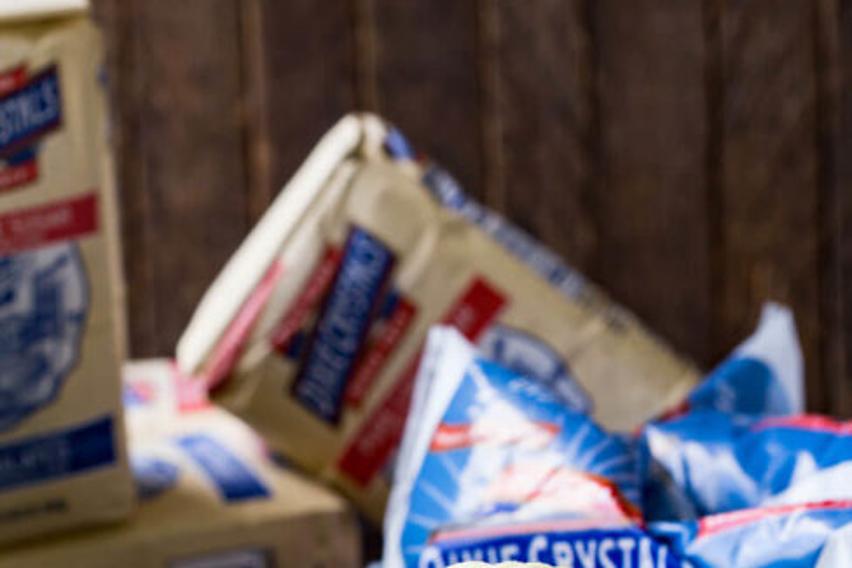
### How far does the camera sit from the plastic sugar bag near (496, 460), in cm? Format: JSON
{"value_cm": 85.6}

